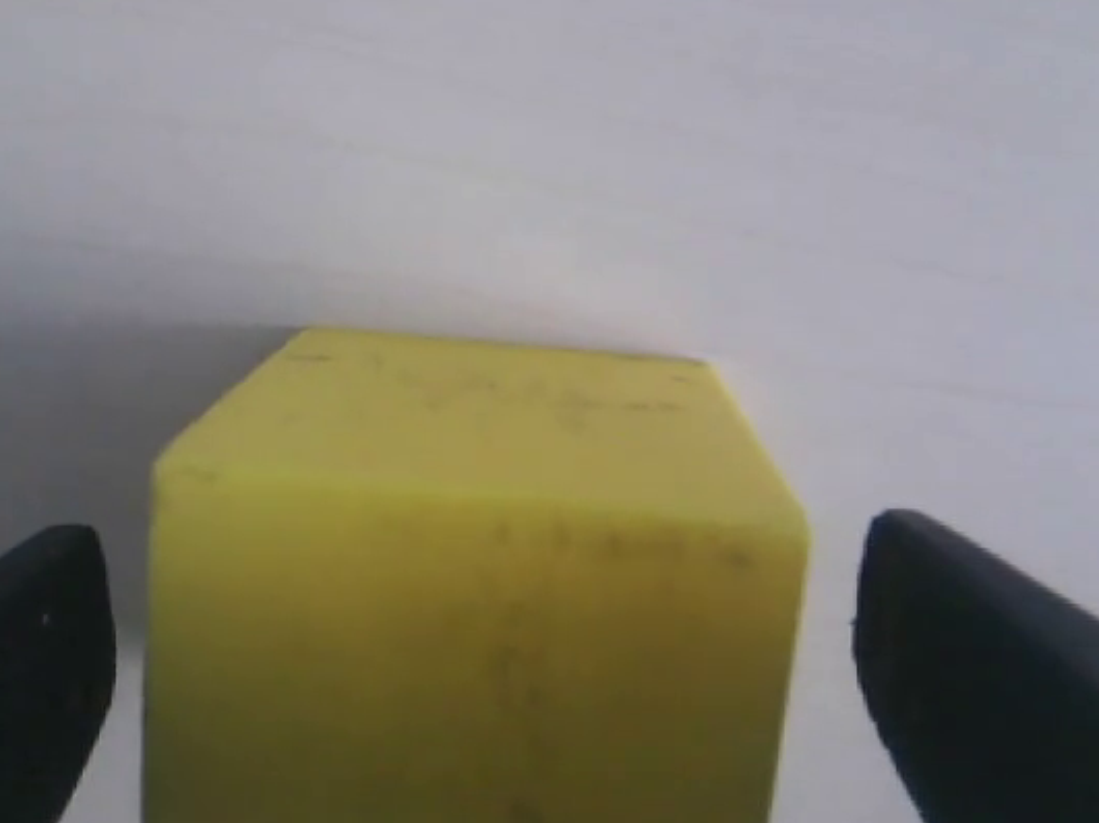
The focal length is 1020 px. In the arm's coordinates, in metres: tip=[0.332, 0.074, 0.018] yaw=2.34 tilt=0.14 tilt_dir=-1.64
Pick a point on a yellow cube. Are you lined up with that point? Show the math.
Yellow cube: at (477, 577)
Spot straight below the gripper: (485, 597)
Error right in the picture ~ 0.000 m
Error up in the picture ~ 0.013 m
Picture right, in the arm's axes = (cos(yaw), sin(yaw)) = (cos(2.34), sin(2.34)) = (-0.696, 0.718)
Picture up, in the arm's axes = (-sin(yaw), cos(yaw)) = (-0.718, -0.696)
Move = error right * picture right + error up * picture up = 0.000 * (-0.696, 0.718) + 0.013 * (-0.718, -0.696) = (-0.009, -0.009) m
Target = tip + move = (0.332, 0.074) + (-0.009, -0.009) = (0.323, 0.065) m
Distance to move = sqrt((-0.009)**2 + (-0.009)**2) = 0.013 m
Lined up (within 0.02 m)? 0.013 < 0.02, so yes
